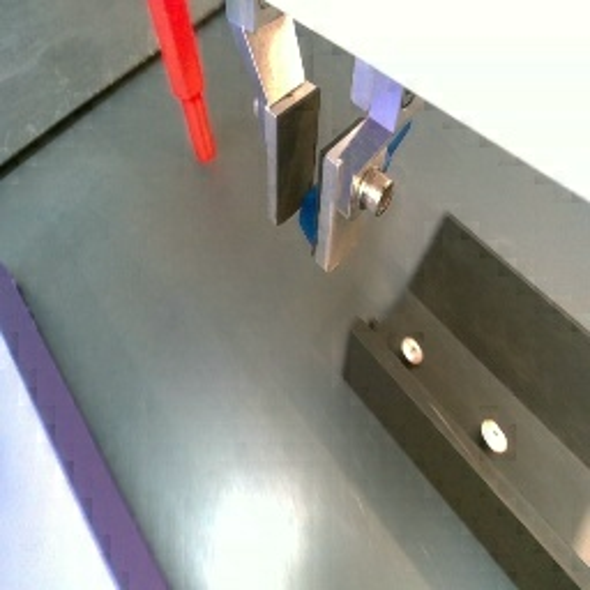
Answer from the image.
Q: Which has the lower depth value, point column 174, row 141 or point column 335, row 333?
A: Point column 335, row 333, by the look of it.
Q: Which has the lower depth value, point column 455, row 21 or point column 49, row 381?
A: Point column 455, row 21, by the look of it.
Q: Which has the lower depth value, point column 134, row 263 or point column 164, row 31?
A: Point column 164, row 31, by the look of it.
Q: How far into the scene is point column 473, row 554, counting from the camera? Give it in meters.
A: Close to 0.171m.
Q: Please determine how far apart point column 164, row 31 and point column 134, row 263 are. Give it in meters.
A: About 0.111m.
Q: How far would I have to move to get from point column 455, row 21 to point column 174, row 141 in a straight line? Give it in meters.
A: Around 0.261m.
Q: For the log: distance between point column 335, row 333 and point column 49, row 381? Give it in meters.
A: About 0.158m apart.
